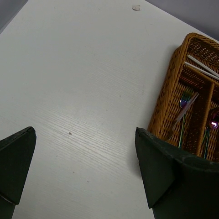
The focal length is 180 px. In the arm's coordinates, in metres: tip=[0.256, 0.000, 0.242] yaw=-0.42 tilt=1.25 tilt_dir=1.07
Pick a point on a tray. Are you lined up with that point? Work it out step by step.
Tray: pixel (165, 97)
Where the gripper would land, going straight down: (59, 158)
Offset right in the picture ≈ 0.221 m
Offset up in the picture ≈ 0.133 m
Picture right, in the arm's axes = (cos(yaw), sin(yaw)) = (cos(-0.42), sin(-0.42)) = (0.913, -0.408)
Picture up, in the arm's axes = (-sin(yaw), cos(yaw)) = (0.408, 0.913)
Move = offset right · picture right + offset up · picture up = 0.221 · (0.913, -0.408) + 0.133 · (0.408, 0.913) = (0.256, 0.031) m
Target = tip + move = (0.256, 0.000) + (0.256, 0.031) = (0.512, 0.031) m
Length of the move = √(0.256² + 0.031²) = 0.258 m
Lined up (within 0.02 m)? 0.258 ≥ 0.02, so no
